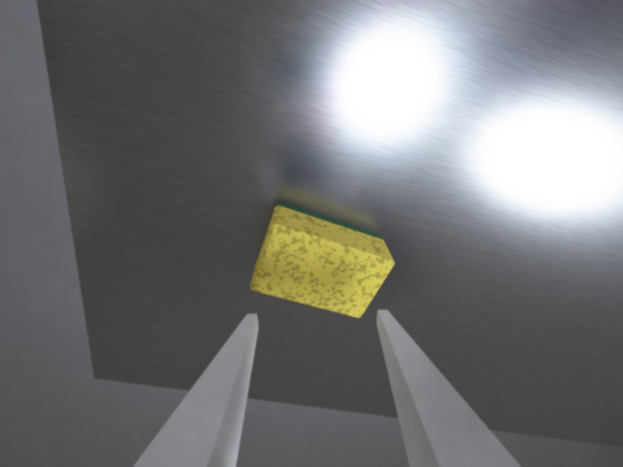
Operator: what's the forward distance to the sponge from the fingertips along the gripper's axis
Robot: Estimated 1.5 inches.
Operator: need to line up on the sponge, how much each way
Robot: Move the gripper 0.1 inches to the right and 0.5 inches up.
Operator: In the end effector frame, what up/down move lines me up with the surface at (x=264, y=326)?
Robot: Approximately 3.4 inches down.
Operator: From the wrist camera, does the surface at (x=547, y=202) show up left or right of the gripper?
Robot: The answer is right.
